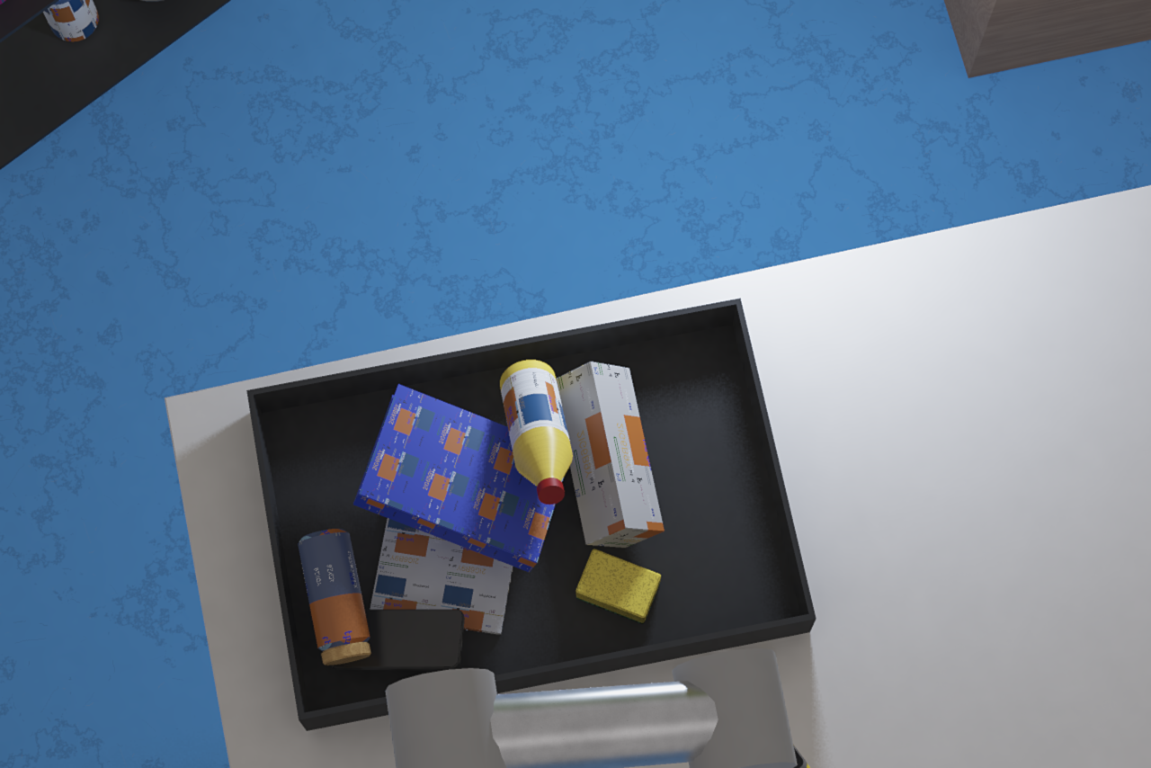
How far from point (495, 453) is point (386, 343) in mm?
891

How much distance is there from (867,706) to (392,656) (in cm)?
55.5

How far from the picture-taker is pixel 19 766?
127.92 inches

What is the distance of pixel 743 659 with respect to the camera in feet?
6.57

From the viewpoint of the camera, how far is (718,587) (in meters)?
2.63

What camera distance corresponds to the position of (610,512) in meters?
2.58

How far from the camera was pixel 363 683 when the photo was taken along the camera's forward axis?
2597 mm

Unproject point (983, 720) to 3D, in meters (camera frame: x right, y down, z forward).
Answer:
(0.474, 0.391, 2.582)

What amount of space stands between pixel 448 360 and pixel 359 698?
1.352 ft

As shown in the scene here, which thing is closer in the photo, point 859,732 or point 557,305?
point 859,732

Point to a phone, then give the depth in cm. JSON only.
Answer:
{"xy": [412, 639], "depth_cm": 257.8}

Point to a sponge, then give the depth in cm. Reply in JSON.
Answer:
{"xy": [618, 586], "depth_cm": 259.4}

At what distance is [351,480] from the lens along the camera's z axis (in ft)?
8.77

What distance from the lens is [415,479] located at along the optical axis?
255.2 centimetres

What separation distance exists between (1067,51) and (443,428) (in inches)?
58.49

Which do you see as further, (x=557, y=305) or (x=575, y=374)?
(x=557, y=305)

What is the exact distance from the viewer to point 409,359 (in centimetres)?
272.6

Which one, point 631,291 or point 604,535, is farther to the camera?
point 631,291

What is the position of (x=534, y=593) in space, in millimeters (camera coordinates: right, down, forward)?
(-48, 247, 2629)
